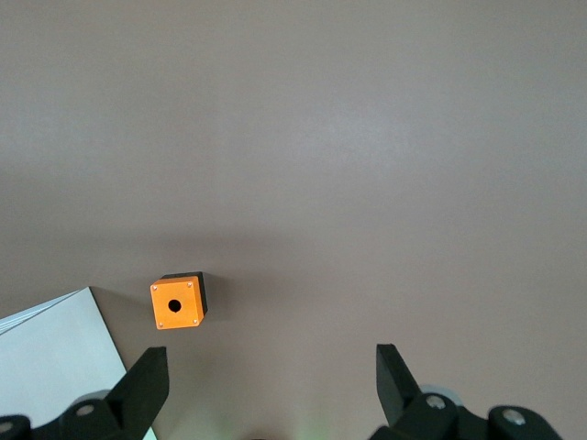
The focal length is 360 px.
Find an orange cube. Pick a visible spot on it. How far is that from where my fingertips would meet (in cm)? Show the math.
Where the fingertips would meet: at (272, 350), depth ~ 16.4 cm
Orange cube: at (179, 299), depth ~ 58.4 cm
Ahead = object depth - fingertip depth = 58.4 - 16.4 = 42.0 cm
Right of the fingertips ~ -18.1 cm
Down from the fingertips ~ 6.9 cm
Total distance = sqrt(ahead**2 + right**2 + down**2) = sqrt(42.0**2 + (-18.1)**2 + 6.9**2) = 46.3 cm
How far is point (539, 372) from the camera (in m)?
0.662
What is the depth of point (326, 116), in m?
0.605
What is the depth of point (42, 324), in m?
0.504
